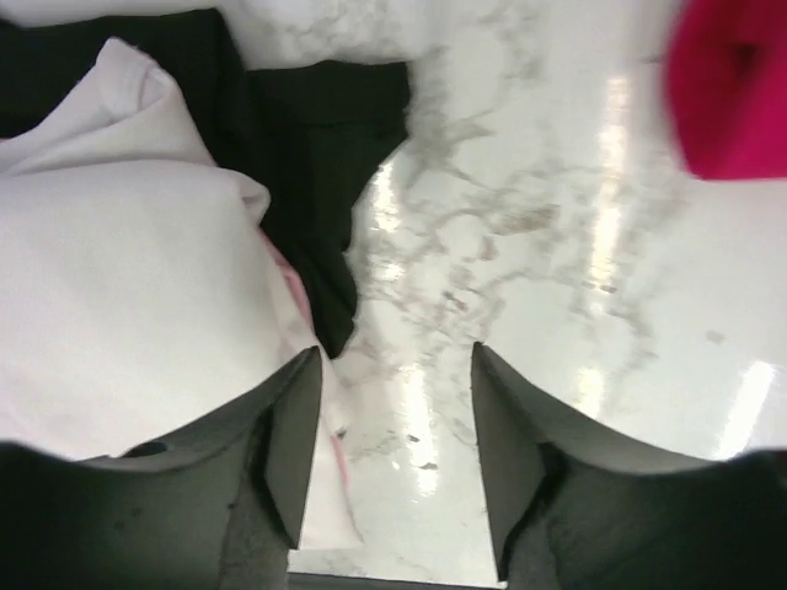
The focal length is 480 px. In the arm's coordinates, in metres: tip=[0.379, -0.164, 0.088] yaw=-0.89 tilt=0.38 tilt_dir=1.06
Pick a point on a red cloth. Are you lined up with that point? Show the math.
Red cloth: pixel (728, 52)
Spot straight below the gripper: (422, 251)
Gap right in the image ~ 0.092 m
Gap up in the image ~ 0.082 m
Image right, in the arm's axes = (cos(yaw), sin(yaw)) = (cos(-0.89), sin(-0.89)) = (0.629, -0.777)
Image up, in the arm's axes = (-sin(yaw), cos(yaw)) = (0.777, 0.629)
Move = gap right * image right + gap up * image up = 0.092 * (0.629, -0.777) + 0.082 * (0.777, 0.629) = (0.122, -0.020) m
New position = tip + move = (0.379, -0.164) + (0.122, -0.020) = (0.501, -0.184) m
Distance to move = sqrt(0.122**2 + (-0.020)**2) = 0.124 m
Lined up (within 0.02 m)? 0.124 >= 0.02, so no
